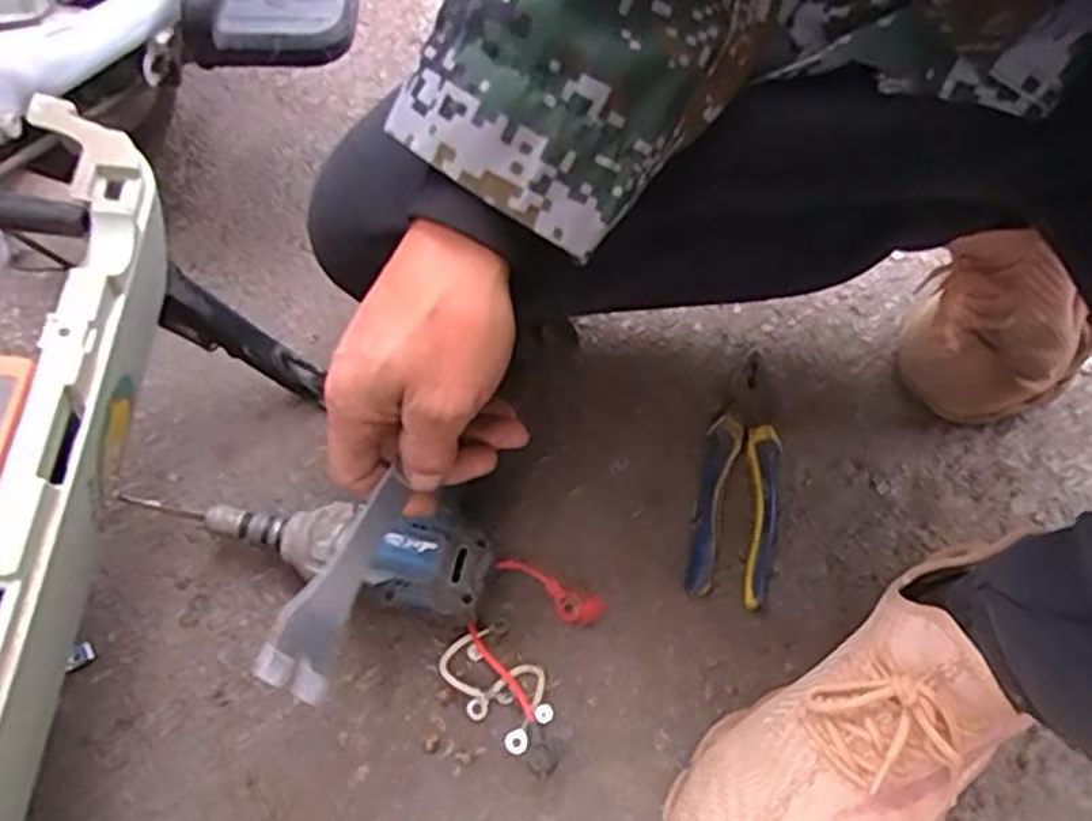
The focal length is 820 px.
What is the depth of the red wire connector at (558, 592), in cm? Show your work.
Edge pixels: (495, 565), (603, 615)
Real size across the line of sight ≈ 7.6 cm
Size in pixels = √((603 - 495)² + (615 - 565)²) = 119 px
Distance from the camera = focal length × real size / size in pixels = 820 × 7.6 / 119 = 52.4 cm
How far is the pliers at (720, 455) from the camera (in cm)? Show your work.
Edge pixels: (748, 355), (709, 592)
Real size across the line of sight ≈ 16.7 cm
Size in pixels = √((748 - 709)² + (592 - 355)²) = 240 px
Distance from the camera = focal length × real size / size in pixels = 820 × 16.7 / 240 = 57.1 cm
